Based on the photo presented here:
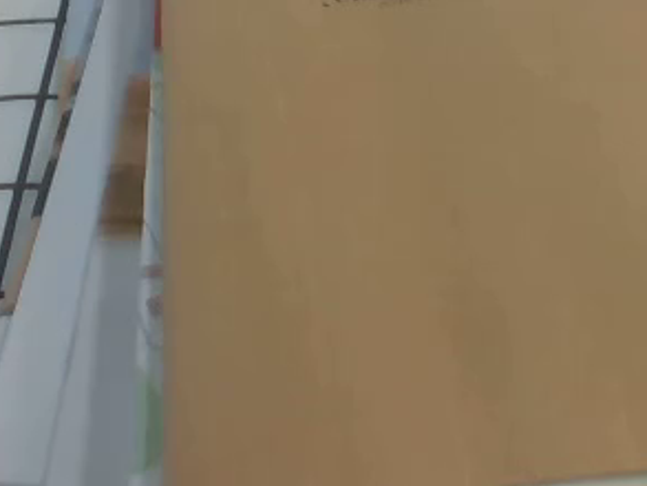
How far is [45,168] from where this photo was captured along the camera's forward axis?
351mm

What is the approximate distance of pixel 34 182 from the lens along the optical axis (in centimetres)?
34.7

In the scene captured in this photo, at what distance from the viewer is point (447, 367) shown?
0.242 meters

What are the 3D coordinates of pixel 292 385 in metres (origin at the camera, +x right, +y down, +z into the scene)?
(-0.006, 0.026, 0.242)

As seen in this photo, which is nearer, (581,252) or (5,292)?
(581,252)

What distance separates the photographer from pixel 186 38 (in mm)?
333

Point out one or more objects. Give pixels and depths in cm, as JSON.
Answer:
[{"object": "tan notebook", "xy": [515, 184], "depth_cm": 27.9}]

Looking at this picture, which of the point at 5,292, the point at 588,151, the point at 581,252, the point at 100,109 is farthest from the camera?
the point at 100,109

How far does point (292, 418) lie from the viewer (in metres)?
0.236

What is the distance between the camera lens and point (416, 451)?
0.751 feet

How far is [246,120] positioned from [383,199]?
0.044m

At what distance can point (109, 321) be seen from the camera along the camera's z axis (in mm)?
290

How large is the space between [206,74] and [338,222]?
0.066 m

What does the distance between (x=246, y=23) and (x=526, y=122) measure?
0.081 m

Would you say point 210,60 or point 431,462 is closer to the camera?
point 431,462

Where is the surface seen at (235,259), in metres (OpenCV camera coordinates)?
(-0.018, 0.003, 0.269)

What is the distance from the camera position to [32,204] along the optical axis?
0.341 m

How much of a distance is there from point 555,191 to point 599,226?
0.014 m
